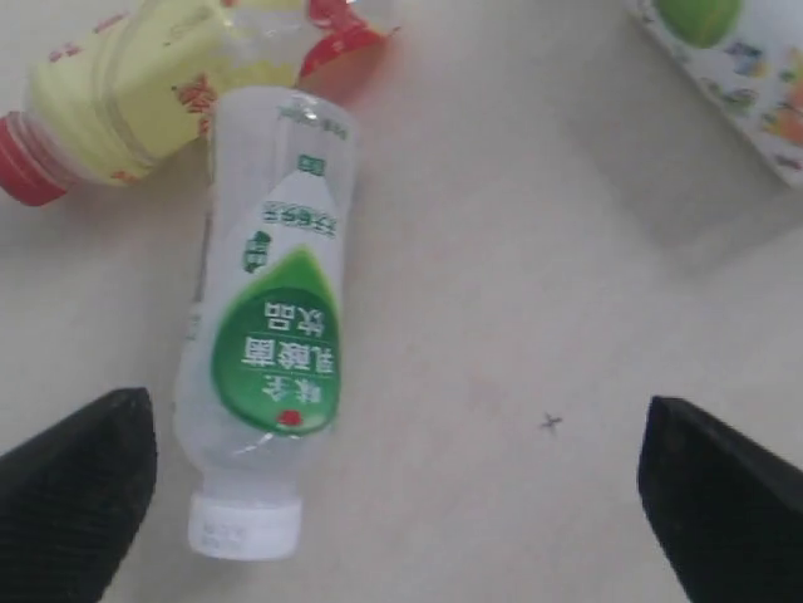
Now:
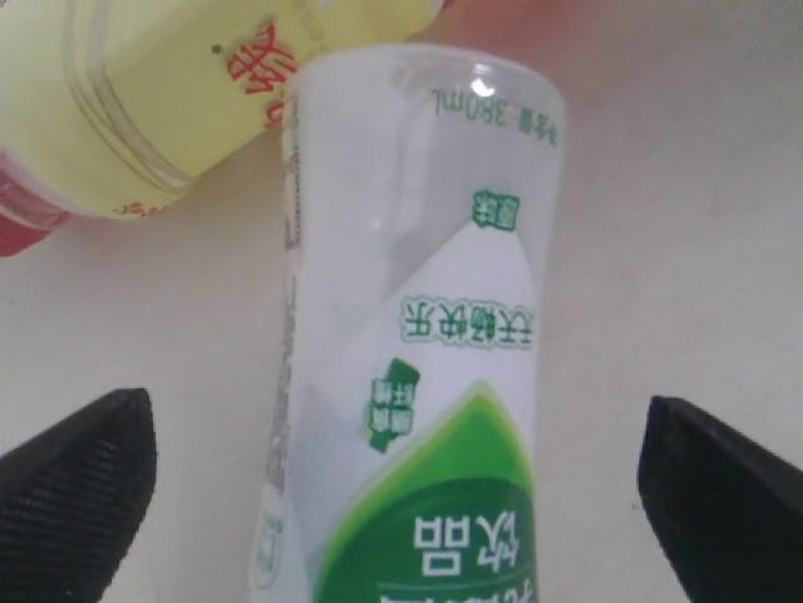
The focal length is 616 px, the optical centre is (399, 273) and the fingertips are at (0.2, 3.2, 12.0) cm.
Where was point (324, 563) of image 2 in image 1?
[220, 326]
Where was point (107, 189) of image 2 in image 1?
[106, 162]
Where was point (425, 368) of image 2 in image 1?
[274, 235]
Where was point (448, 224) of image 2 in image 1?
[286, 169]
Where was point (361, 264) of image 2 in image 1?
[244, 187]
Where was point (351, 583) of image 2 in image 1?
[233, 332]
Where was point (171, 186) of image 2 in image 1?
[143, 164]
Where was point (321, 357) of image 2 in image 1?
[223, 232]
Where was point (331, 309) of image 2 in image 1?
[228, 209]
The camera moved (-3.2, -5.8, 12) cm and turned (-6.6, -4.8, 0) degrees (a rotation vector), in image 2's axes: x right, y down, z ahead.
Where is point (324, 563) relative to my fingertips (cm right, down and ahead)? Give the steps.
Same point in image 1: (220, 326)
Lens distortion: small
Without the rotation = (220, 326) rotated by (6.6, 4.8, 0) degrees = (275, 255)
Shift in y = 255 - 563 = -308 px
Pixels from centre = 255 - 273 = -18 px
Depth = (focal length * move down - pixels from centre * move ahead) / shift = (616 * (-5.8) - (-18) * 12) / (-308) = (-3572.8 - (-216)) / (-308) = -3356.8 / (-308) = 10.9 cm
Right of the camera = (x - centre x) * depth / focal length = (324 - 399) * 10.9 / 616 = -1.3 cm
Down from the camera = (y - centre y) * depth / focal length = (563 - 273) * 10.9 / 616 = 5.1 cm
From the fingertips = (right, down, depth) - fingertips = (-1.3, 5.1, 10.9) - (0.2, 3.2, 12.0) = (-1.5, 1.9, -1.1) cm
Between the fingers? maybe
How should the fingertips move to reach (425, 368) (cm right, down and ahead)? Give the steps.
Same point in image 1: (274, 235)
Lens distortion: small
Without the rotation = (274, 235) rotated by (6.6, 4.8, 0) degrees = (326, 164)
Shift in y = 164 - 368 = -204 px
Pixels from centre = 164 - 273 = -109 px
Depth = (focal length * move down - pixels from centre * move ahead) / shift = (616 * (-5.8) - (-109) * 12) / (-204) = (-3572.8 - (-1308)) / (-204) = -2264.8 / (-204) = 11.1 cm
Right of the camera = (x - centre x) * depth / focal length = (425 - 399) * 11.1 / 616 = 0.5 cm
Down from the camera = (y - centre y) * depth / focal length = (368 - 273) * 11.1 / 616 = 1.7 cm
From the fingertips = (right, down, depth) - fingertips = (0.5, 1.7, 11.1) - (0.2, 3.2, 12.0) = (0.3, -1.5, -0.9) cm
Between the fingers? maybe
